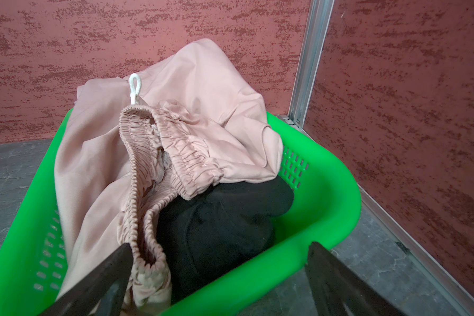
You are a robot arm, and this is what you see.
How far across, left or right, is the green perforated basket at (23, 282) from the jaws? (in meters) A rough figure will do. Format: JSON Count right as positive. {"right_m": -0.12}
